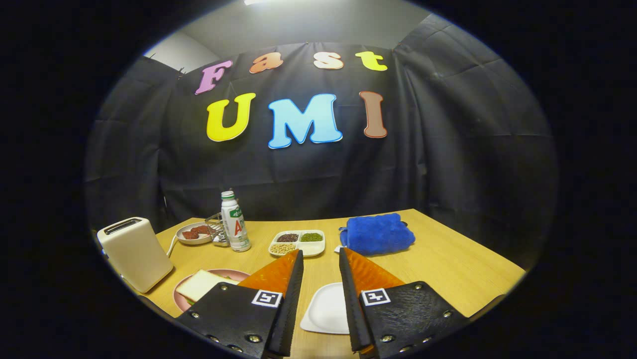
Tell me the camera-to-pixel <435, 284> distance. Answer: Approximately 210 mm.
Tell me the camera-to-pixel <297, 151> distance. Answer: Approximately 789 mm.
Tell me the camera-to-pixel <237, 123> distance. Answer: Approximately 761 mm.
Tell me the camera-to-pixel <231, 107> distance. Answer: Approximately 751 mm.
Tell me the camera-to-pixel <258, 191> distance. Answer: Approximately 784 mm.
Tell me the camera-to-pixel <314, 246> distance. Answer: Approximately 433 mm.
